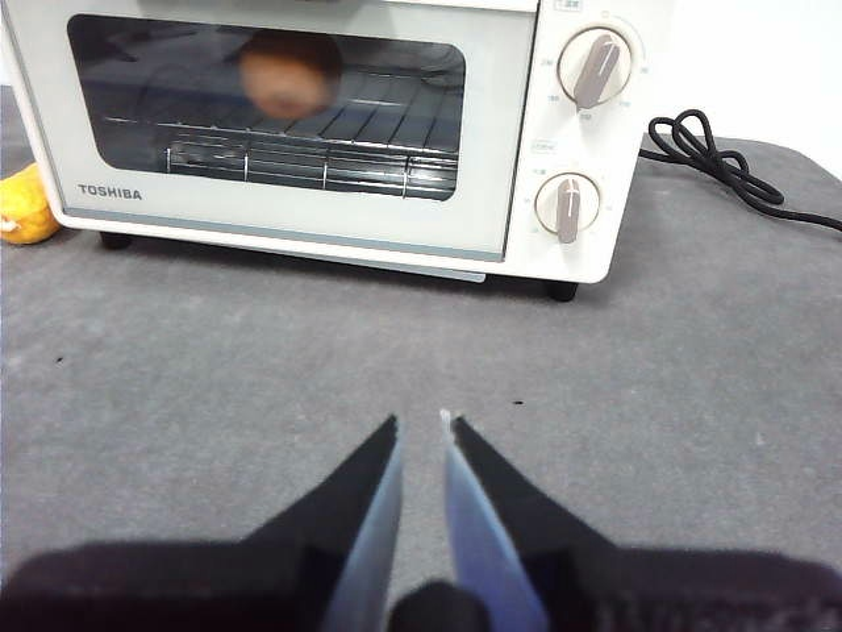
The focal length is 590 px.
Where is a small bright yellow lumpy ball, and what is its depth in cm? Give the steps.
Position in the image: (28, 223)
Endpoints: (9, 177), (34, 242)
Span in the image = sqrt((34 - 9)**2 + (242 - 177)**2) = 70 px
True span ~ 4.9 cm
Distance = focal length * true span / span in the image = 590 * 4.9 / 70 = 41.3 cm
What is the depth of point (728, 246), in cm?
49.7
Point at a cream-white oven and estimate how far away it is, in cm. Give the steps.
Position in the image: (270, 117)
Endpoints: (32, 141), (640, 141)
Span in the image = 640 - 32 = 608 px
True span ~ 36.2 cm
Distance = focal length * true span / span in the image = 590 * 36.2 / 608 = 35.1 cm
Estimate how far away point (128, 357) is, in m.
0.325
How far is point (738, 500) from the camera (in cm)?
27.4
